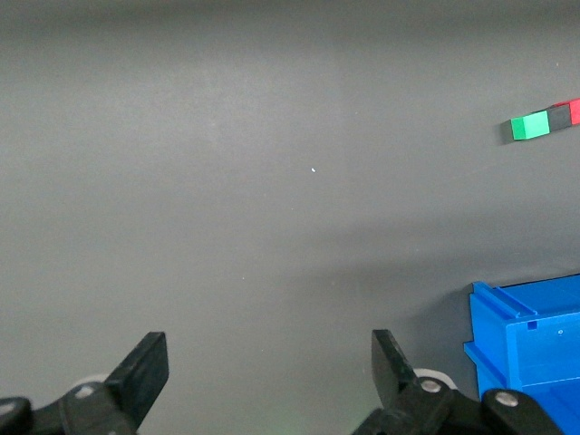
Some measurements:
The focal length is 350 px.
- range to pixel x=476, y=123 (meters): 0.57
- viewer distance to pixel x=227, y=47 (meters): 0.55
- more distant of pixel x=143, y=14 / pixel x=216, y=374: pixel x=216, y=374
- pixel x=474, y=247 distance from pixel x=504, y=236 (meters): 0.05
- pixel x=504, y=236 depth (from camera) (meters): 0.60
- depth at pixel x=474, y=247 (meters): 0.61
